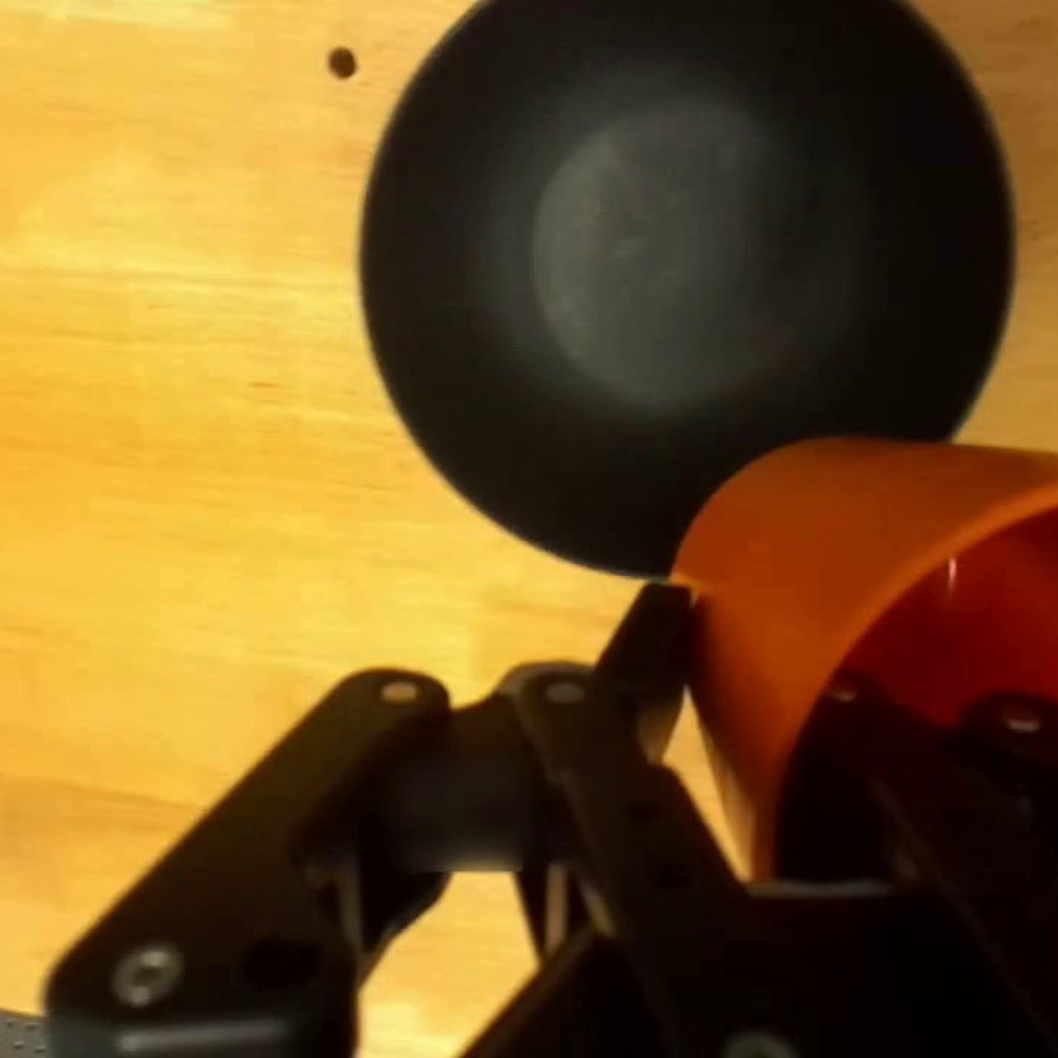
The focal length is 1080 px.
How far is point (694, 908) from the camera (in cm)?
8.4
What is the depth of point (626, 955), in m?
0.082
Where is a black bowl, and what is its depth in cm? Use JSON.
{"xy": [688, 232], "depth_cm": 34.2}
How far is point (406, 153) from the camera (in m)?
0.298
